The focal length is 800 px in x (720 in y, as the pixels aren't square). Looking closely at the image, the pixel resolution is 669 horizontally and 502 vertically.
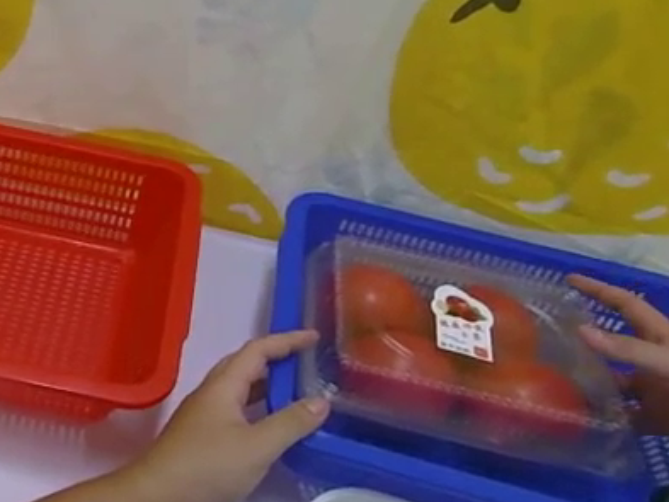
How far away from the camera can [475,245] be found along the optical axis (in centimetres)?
74.4

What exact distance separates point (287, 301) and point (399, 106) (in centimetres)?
19.7

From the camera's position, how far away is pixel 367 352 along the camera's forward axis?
0.640 meters

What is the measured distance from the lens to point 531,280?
74.0 centimetres

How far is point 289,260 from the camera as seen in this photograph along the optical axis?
2.103 feet

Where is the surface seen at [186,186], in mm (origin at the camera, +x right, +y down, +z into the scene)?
(-117, -58, 663)

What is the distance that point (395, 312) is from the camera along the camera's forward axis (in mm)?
664

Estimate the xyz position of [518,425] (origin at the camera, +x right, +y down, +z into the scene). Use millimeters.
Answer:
(118, 130, 639)

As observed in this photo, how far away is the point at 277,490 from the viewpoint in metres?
0.617

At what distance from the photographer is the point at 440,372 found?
645mm

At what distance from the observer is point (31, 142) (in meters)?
0.653

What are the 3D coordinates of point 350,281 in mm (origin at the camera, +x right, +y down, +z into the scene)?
(11, 27, 677)

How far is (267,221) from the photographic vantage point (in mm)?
782

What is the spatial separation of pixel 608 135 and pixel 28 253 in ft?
1.569
